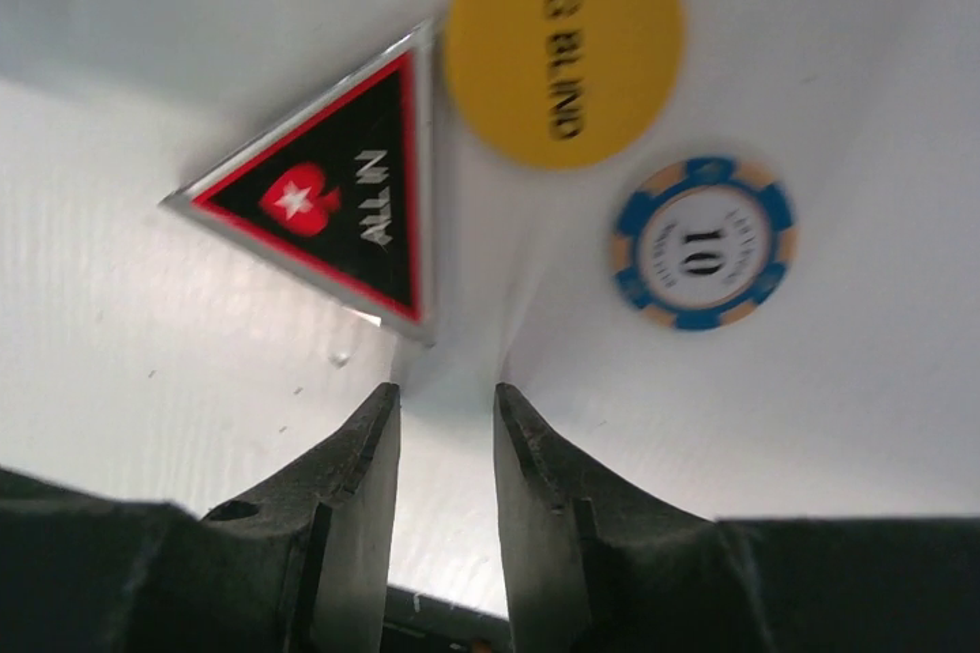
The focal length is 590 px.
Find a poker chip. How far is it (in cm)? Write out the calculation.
Position in the image: (705, 230)
Endpoints: (616, 272), (791, 214)
Span in pixels = √((791 - 616)² + (272 - 214)²) = 184 px
Actual span ≈ 4.0 cm
Depth = focal length × actual span / span in pixels = 590 × 4.0 / 184 = 12.8 cm
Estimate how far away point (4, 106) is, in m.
0.133
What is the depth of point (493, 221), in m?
0.135
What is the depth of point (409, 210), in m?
0.128
